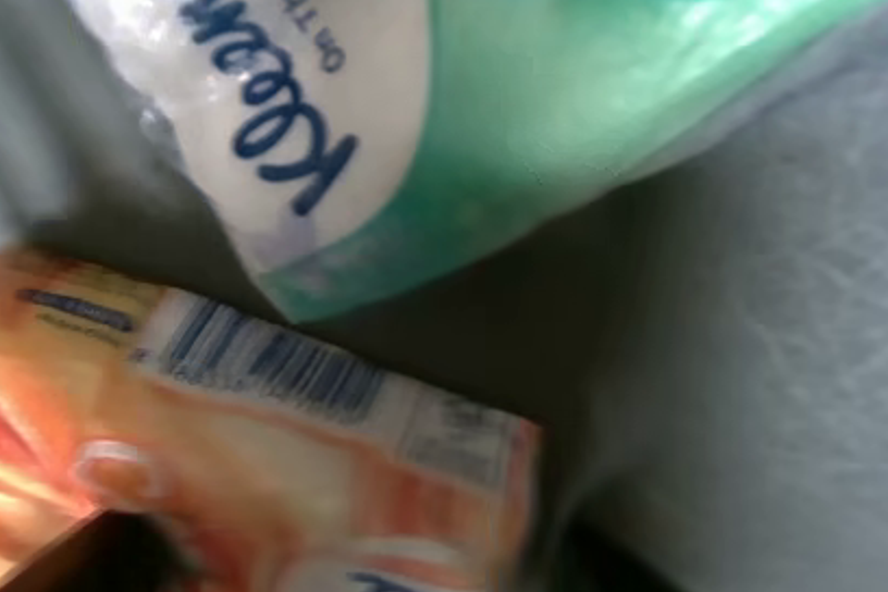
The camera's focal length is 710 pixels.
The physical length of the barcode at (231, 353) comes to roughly 24 millimeters.
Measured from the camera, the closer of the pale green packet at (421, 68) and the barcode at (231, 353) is the pale green packet.
